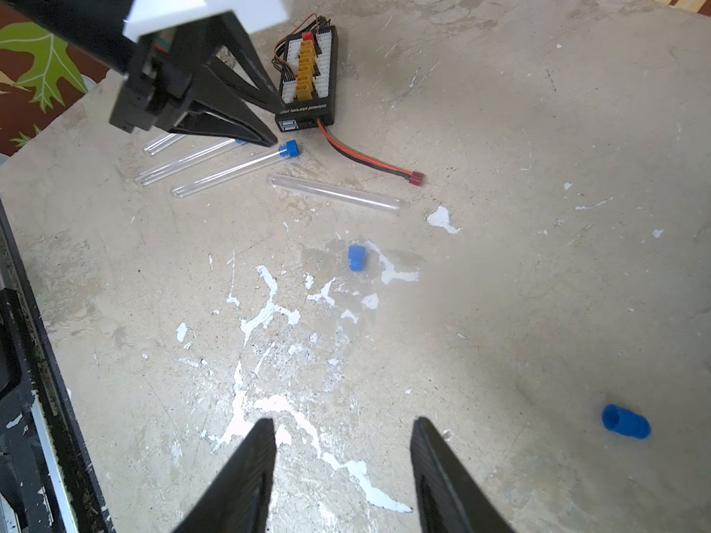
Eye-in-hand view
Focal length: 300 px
Q1. Less than 10 cm from the camera: is that where pixel (395, 416) is? True or false?
A1. False

Q2. Find the real distance, not the image one, between pixel (130, 514) and pixel (76, 319). Roughly is fine.
A2. About 20 cm

Q3. Which sits further from the lens, pixel (130, 514) or pixel (218, 173)?
A3. Pixel (218, 173)

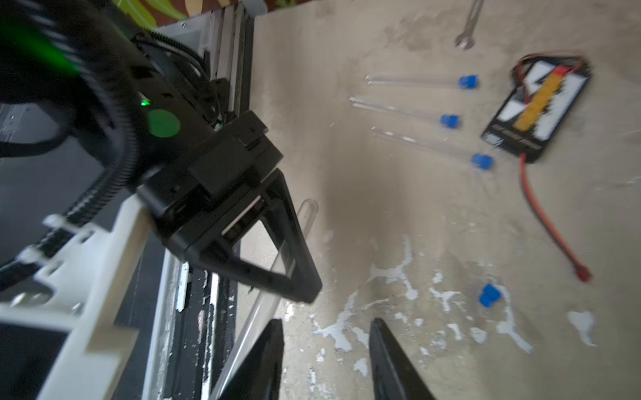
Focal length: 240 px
Q4. Less than 10 cm from the camera: is that where pixel (431, 346) is? True or false?
A4. False

Q5. Find the real distance, not the image one, between pixel (383, 79) and pixel (165, 300). Roughly is fine.
A5. About 44 cm

Q6. Which sits further from the lens, pixel (141, 234) or pixel (383, 79)?
A6. Pixel (383, 79)

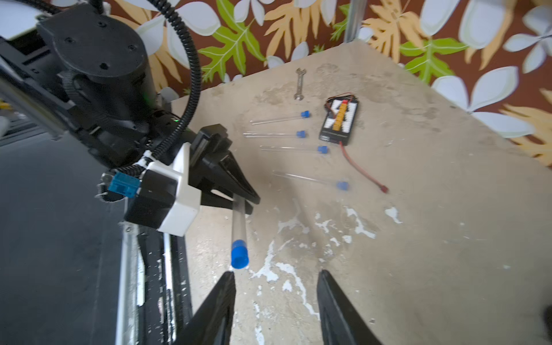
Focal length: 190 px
Q7. Less than 100 cm from the camera: is that where pixel (453, 97) is? True or false?
A7. True

Q8. Find the real distance, not the image one, between pixel (463, 275) and pixel (386, 58). Roughly is fine.
A8. About 60 cm

Q9. Which sits further from the lens, pixel (191, 194) or pixel (369, 209)?
A9. Pixel (369, 209)

